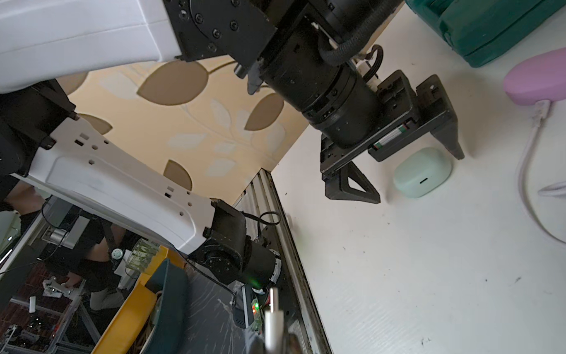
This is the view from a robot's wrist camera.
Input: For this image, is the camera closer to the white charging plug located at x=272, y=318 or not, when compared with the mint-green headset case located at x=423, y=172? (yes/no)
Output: Yes.
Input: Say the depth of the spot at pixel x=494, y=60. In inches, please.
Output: 13.2 in.
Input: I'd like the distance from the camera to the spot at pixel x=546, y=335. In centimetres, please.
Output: 18.9 cm.
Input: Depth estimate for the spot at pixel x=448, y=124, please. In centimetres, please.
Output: 25.0 cm.
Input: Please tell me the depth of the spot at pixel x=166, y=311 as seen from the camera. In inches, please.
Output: 22.0 in.
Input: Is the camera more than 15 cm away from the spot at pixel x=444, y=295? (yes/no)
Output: Yes.
